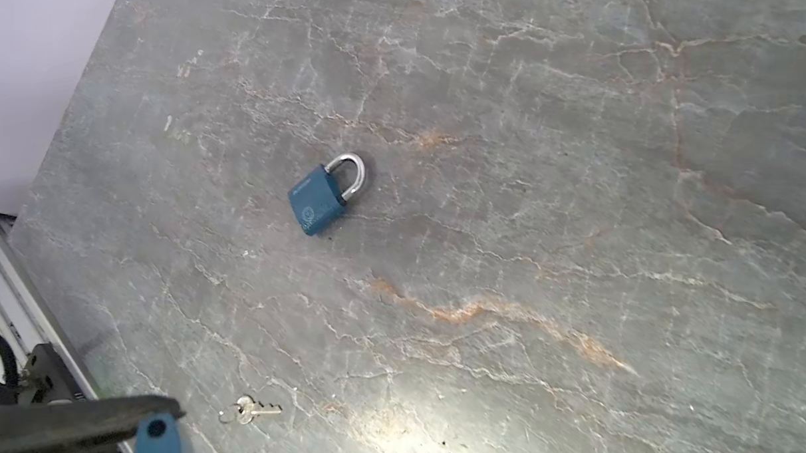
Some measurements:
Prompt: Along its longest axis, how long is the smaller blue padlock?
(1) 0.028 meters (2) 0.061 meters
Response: 2

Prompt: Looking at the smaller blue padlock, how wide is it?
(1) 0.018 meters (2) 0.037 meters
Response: 2

